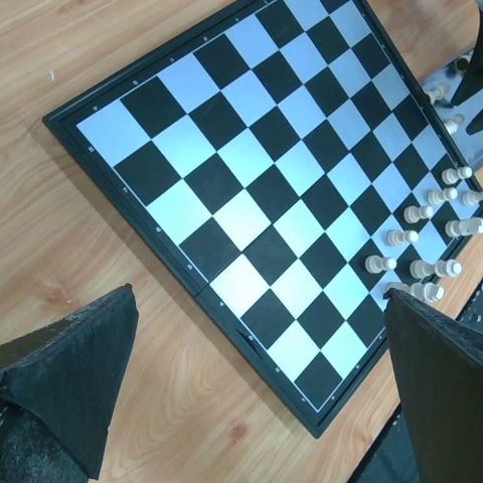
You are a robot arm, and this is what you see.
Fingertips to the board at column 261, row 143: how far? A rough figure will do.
Roughly 9 inches.
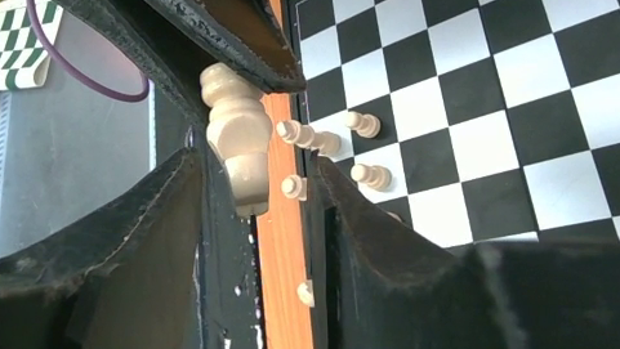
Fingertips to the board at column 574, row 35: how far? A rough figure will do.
Roughly 10 inches.
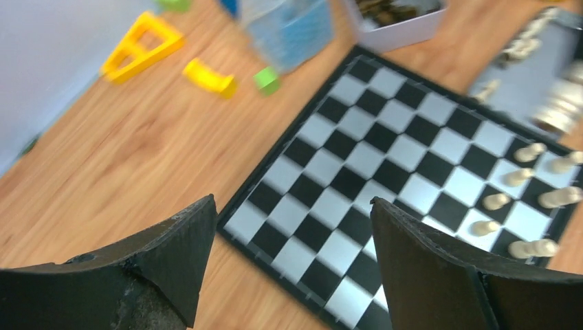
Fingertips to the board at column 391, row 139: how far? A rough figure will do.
Roughly 10 inches.
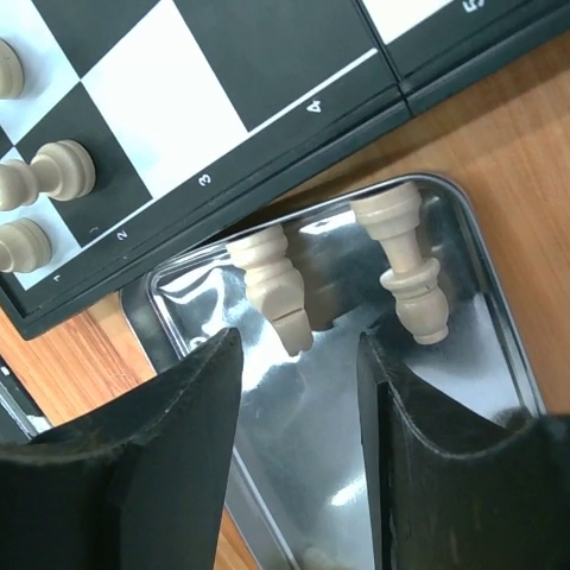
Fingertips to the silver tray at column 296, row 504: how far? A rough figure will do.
Roughly 3 inches.
